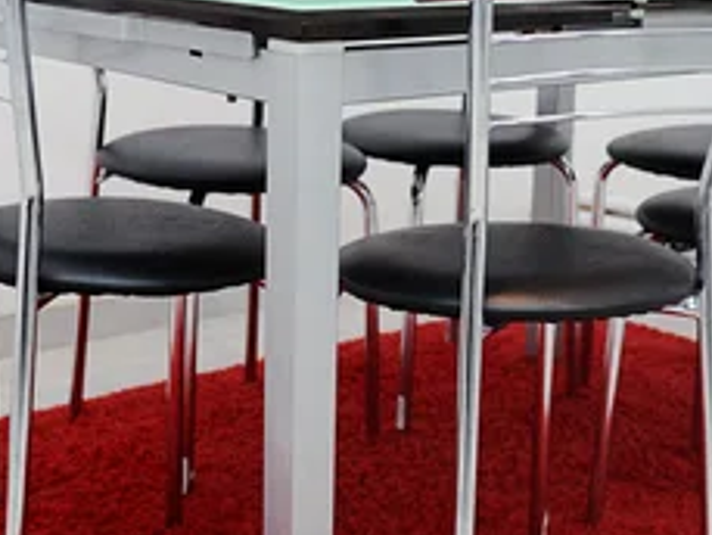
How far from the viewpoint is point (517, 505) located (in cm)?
231

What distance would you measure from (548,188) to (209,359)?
777 millimetres

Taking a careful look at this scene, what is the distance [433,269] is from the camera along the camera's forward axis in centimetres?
173

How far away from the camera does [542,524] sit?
215cm

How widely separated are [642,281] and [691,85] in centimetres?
202

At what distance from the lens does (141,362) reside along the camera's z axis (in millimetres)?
3000

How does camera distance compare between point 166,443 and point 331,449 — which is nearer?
point 331,449

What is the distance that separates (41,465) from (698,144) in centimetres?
121

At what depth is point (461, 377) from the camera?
159cm

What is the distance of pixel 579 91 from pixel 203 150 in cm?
114

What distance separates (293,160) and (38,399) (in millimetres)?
1392

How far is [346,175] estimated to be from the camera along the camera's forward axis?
2.42 metres

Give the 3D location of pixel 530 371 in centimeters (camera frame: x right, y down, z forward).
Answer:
(34, 20, 297)

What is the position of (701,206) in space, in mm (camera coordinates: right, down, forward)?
(408, -72, 1778)

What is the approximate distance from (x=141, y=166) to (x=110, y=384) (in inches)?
23.1

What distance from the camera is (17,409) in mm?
1698

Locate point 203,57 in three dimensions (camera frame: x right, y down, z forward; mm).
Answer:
(-162, -224, 1608)

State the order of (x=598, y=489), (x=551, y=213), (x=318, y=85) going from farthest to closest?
(x=551, y=213)
(x=598, y=489)
(x=318, y=85)

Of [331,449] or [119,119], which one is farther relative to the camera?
[119,119]

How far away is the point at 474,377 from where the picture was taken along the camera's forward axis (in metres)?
1.59

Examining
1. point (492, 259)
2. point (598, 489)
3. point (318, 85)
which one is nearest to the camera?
point (318, 85)

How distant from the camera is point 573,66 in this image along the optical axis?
173 cm

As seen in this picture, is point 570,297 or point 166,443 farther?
point 166,443
